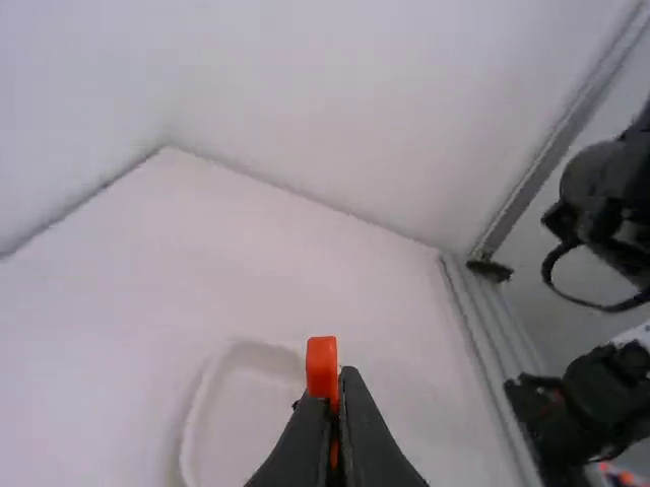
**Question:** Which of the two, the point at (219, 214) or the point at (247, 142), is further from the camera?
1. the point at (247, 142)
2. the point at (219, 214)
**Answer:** 1. the point at (247, 142)

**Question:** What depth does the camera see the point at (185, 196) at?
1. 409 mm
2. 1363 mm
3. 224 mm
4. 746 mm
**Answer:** 4. 746 mm

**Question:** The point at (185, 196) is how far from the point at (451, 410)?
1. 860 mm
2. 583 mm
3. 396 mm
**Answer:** 2. 583 mm

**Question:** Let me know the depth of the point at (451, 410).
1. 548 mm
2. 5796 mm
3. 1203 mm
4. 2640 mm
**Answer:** 1. 548 mm

